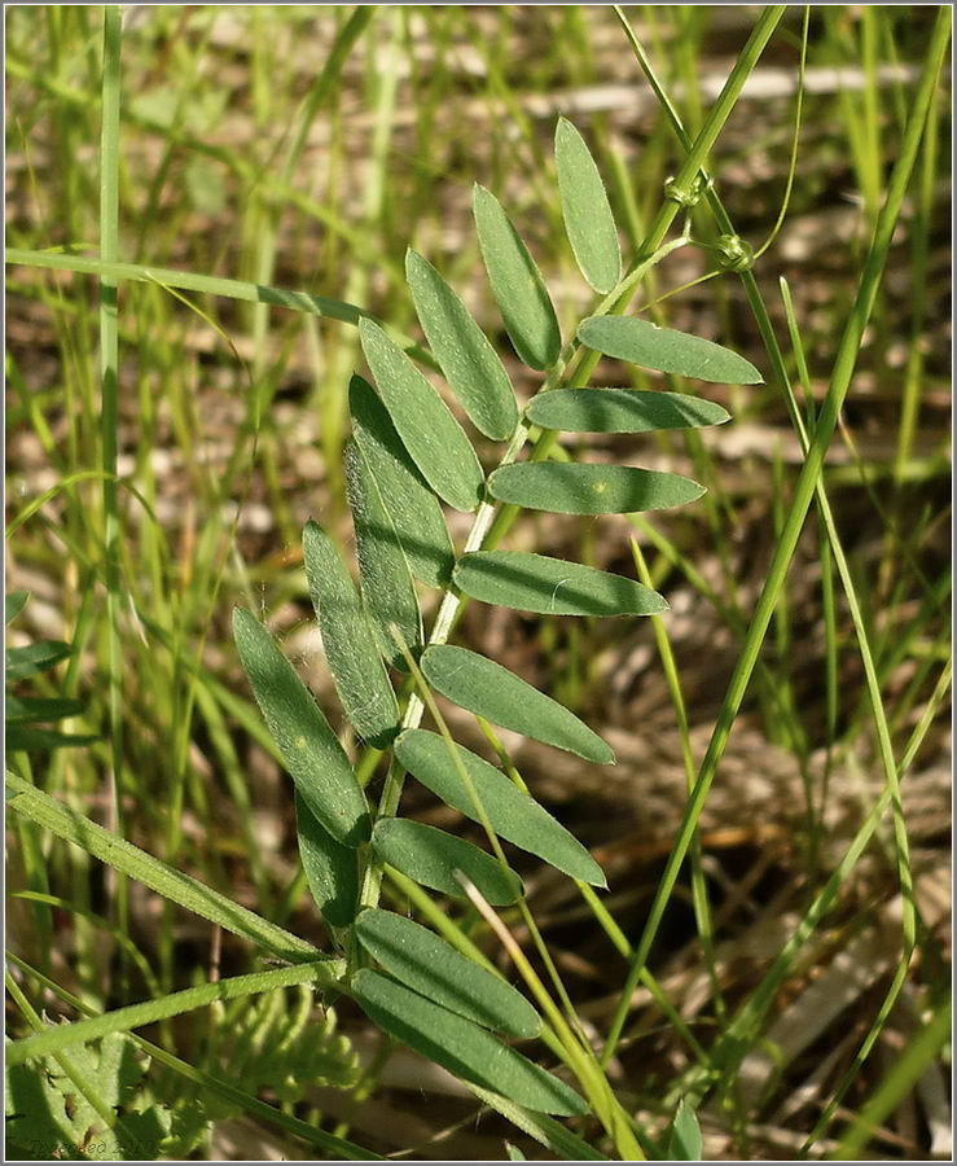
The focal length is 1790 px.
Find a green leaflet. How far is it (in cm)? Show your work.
Location: (460, 1044)
Edges: (351, 985), (587, 1112)
Apparent span = √((587 - 351)² + (1112 - 985)²) = 268 px
True span ≈ 2.2 cm
Depth = focal length × true span / apparent span = 1790 × 2.2 / 268 = 14.7 cm
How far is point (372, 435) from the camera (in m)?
0.160
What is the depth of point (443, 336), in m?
0.161
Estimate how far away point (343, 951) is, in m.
0.156
